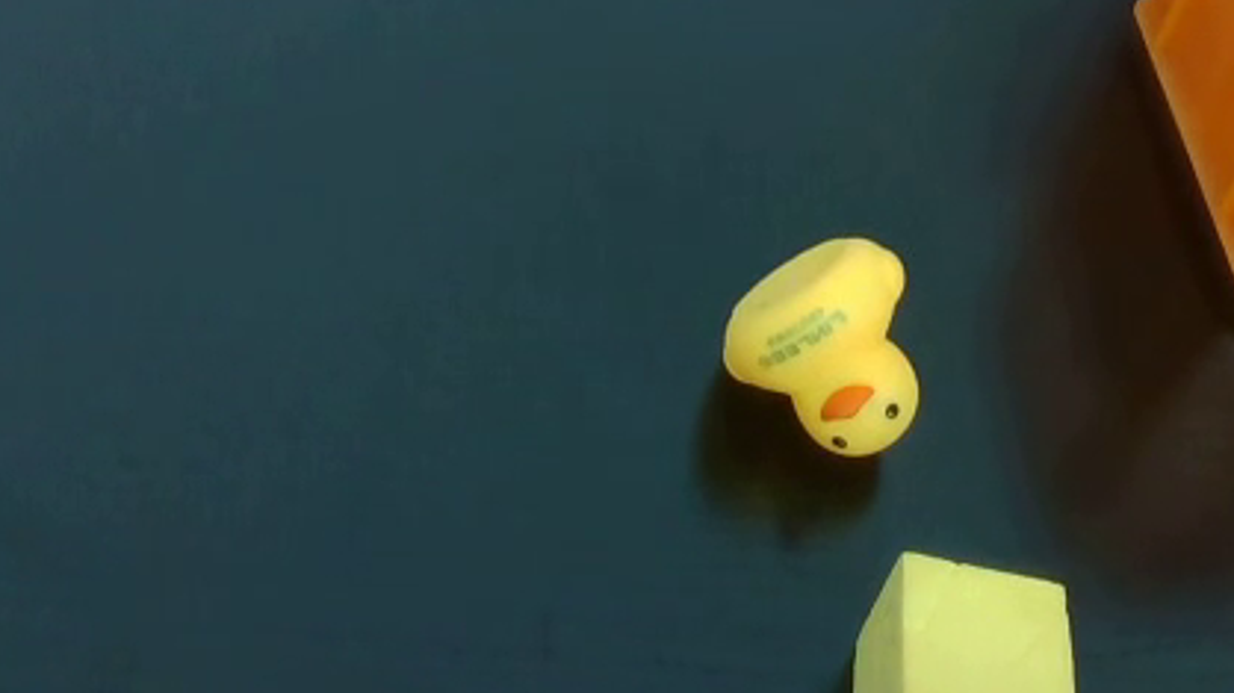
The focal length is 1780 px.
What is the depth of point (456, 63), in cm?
51.9
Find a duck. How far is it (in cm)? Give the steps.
Pixel: (807, 334)
Endpoints: (766, 277), (917, 396)
Apparent size = √((917 − 766)² + (396 − 277)²) = 192 px
Physical size ≈ 4.8 cm
Depth = focal length × physical size ÷ apparent size = 1780 × 4.8 ÷ 192 = 44.5 cm
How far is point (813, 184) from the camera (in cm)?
52.2
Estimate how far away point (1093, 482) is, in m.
0.462
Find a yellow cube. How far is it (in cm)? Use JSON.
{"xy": [963, 650], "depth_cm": 36.5}
